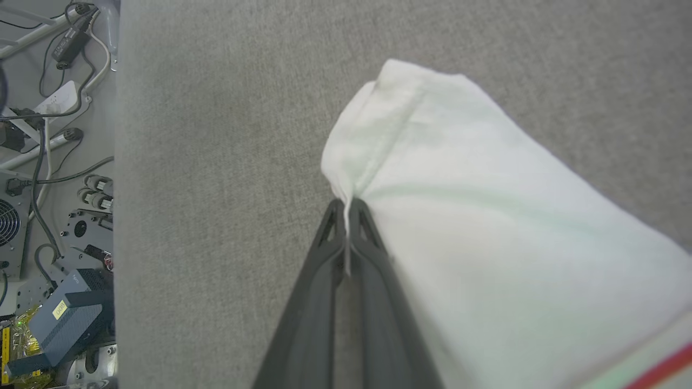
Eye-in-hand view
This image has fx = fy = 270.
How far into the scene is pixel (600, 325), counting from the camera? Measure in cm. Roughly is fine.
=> 8 centimetres.
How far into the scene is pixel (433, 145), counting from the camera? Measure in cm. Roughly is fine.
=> 10 centimetres.
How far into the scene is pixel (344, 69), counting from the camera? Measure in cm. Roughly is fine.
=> 11 centimetres.
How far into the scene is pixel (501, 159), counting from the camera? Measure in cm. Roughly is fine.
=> 9 centimetres.
